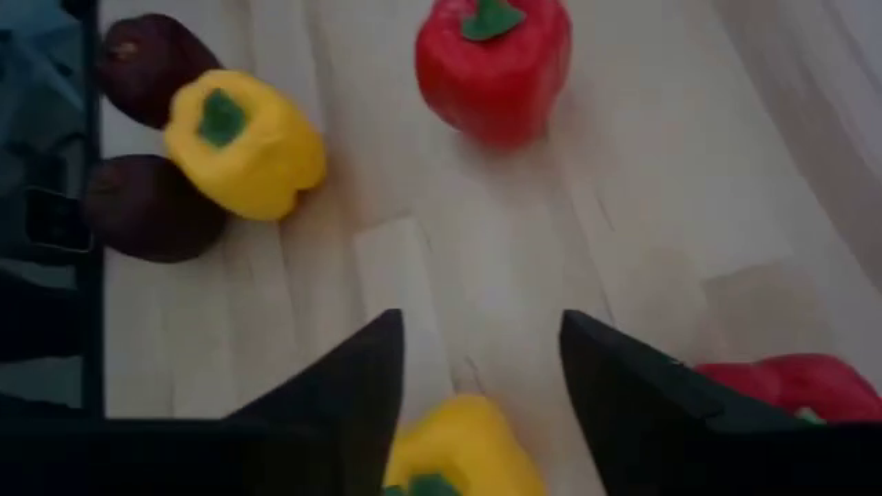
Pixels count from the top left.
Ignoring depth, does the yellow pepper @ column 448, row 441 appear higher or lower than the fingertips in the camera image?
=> In the camera image, the yellow pepper @ column 448, row 441 appears lower than the fingertips.
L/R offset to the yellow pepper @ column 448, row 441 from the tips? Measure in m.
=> 0.009 metres to the left to line up with the yellow pepper @ column 448, row 441.
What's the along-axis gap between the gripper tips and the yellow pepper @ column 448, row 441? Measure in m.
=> Roughly 0.046 metres ahead of the tips.
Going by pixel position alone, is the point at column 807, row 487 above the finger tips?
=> No.
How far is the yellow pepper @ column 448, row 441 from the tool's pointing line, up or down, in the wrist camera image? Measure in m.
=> Shift 0.079 metres down to line up.
